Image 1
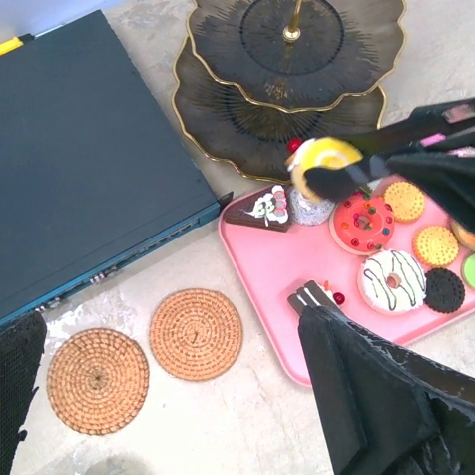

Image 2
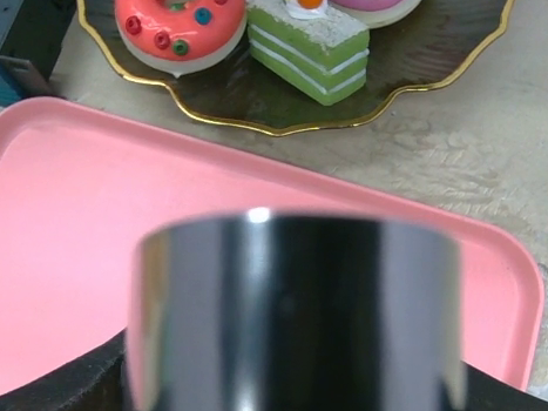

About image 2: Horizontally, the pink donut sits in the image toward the left.
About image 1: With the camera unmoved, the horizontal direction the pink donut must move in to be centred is left.
